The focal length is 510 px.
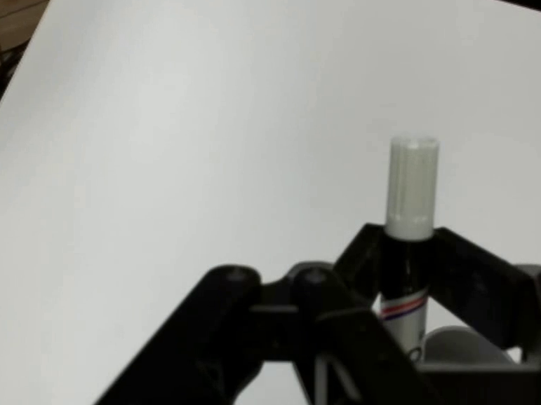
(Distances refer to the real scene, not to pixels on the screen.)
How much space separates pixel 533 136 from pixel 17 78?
0.568m

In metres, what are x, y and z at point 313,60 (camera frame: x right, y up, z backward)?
(0.050, 0.166, -0.594)

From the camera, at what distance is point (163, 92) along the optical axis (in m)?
0.533

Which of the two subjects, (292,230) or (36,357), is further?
(292,230)

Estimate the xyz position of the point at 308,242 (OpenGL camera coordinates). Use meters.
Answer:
(0.036, -0.038, -0.483)

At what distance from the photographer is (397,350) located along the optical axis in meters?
0.091

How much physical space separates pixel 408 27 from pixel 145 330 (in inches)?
19.33

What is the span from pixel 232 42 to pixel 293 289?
50.9 cm

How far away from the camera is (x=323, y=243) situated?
19.08 inches

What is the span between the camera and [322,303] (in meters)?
0.114

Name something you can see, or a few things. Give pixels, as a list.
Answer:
- mug (461,345)

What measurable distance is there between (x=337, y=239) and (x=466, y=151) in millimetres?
203

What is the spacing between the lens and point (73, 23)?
55.3 centimetres

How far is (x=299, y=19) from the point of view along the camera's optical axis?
623mm

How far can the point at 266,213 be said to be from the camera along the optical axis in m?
0.489

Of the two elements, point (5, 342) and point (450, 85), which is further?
point (450, 85)

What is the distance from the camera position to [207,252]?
46.1cm

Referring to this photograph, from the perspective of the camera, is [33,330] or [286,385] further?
[33,330]
